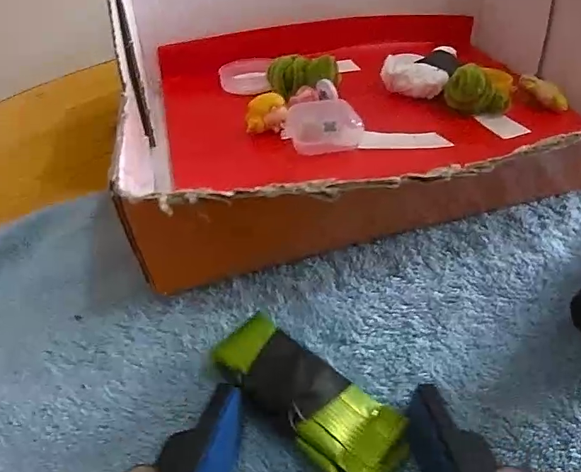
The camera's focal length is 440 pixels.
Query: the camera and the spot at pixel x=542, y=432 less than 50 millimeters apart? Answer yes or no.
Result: No.
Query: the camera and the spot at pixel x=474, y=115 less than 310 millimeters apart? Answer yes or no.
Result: Yes.
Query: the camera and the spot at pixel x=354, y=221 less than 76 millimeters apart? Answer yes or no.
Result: No.
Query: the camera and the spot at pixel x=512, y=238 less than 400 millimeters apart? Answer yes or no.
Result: Yes.
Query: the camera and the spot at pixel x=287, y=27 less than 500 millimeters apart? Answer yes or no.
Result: Yes.
